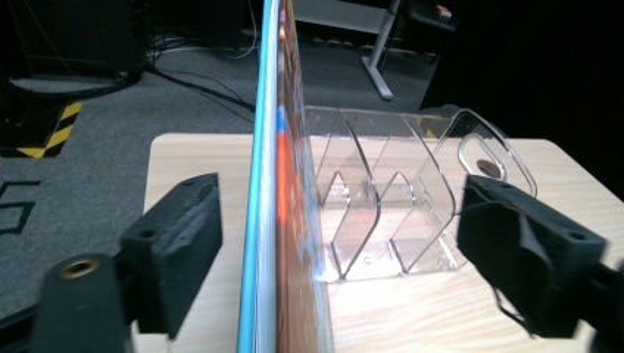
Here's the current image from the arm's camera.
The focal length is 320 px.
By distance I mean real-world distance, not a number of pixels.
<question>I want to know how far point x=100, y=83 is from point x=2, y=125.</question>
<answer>42.0 cm</answer>
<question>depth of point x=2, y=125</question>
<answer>113.5 cm</answer>
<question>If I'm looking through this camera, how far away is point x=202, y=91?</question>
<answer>161.3 cm</answer>
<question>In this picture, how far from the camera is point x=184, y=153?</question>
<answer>42.7 cm</answer>
